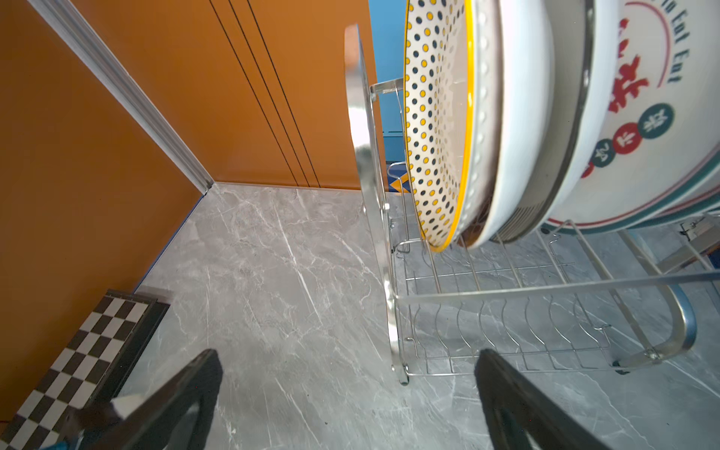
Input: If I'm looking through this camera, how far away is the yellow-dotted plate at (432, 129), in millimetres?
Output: Roughly 267 millimetres.
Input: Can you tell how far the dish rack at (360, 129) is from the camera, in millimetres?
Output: I'd say 159 millimetres.
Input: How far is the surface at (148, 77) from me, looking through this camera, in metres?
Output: Approximately 0.594 metres.
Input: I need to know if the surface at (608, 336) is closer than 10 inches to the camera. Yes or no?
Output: no
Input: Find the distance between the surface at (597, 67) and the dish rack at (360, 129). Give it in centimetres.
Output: The distance is about 10.9 centimetres.
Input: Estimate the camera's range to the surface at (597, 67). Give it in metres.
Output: It's about 0.098 metres away.
